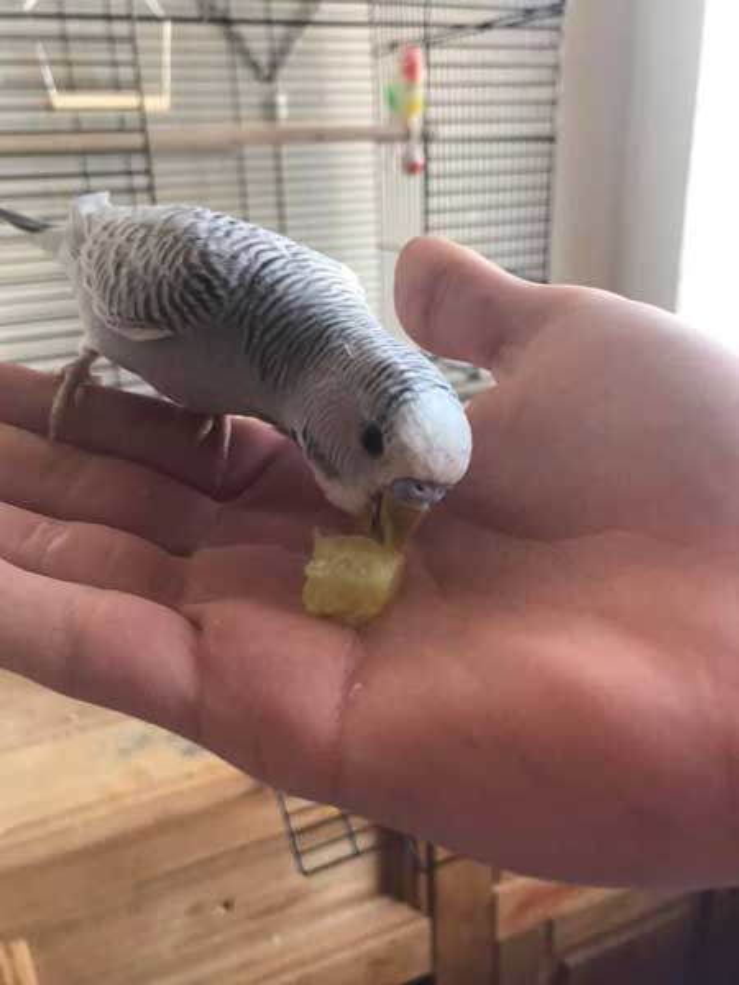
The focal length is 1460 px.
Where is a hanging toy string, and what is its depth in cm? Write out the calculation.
Location: (409, 104)
Opposite edges: (408, 45), (413, 173)
Size in the image = √((413 - 408)² + (173 - 45)²) = 128 px
Physical size ≈ 8.0 cm
Depth = focal length · physical size / size in the image = 1460 · 8.0 / 128 = 91.2 cm
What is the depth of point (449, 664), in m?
0.48
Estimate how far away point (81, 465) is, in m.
0.60
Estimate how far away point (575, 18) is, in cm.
91.7
